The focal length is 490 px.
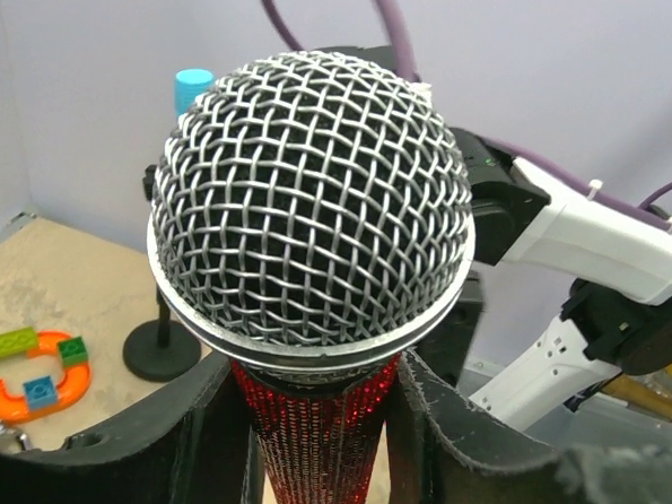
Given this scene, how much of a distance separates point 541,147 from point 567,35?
0.137 meters

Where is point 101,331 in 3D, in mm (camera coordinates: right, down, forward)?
(-348, 118, 718)

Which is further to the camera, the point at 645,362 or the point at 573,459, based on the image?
the point at 645,362

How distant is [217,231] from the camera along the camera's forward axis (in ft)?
0.220

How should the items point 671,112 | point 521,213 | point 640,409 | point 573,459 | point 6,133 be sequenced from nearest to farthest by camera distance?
1. point 573,459
2. point 521,213
3. point 671,112
4. point 6,133
5. point 640,409

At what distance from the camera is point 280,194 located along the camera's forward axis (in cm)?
6.5

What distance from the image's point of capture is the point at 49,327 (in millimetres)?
702

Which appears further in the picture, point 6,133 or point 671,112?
point 6,133

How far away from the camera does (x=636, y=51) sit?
1.823 ft

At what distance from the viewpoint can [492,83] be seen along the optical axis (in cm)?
60.9

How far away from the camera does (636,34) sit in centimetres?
54.6

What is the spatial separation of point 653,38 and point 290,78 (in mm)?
638

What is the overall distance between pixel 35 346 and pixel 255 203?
2.352ft

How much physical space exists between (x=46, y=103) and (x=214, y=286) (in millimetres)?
866

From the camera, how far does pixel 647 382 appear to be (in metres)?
0.895

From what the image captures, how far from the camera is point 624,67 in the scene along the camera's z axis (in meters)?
0.567

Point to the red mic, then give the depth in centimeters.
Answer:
(311, 248), 6.6 centimeters

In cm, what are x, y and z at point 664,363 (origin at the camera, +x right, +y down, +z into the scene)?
(29.6, 10.0, 42.5)
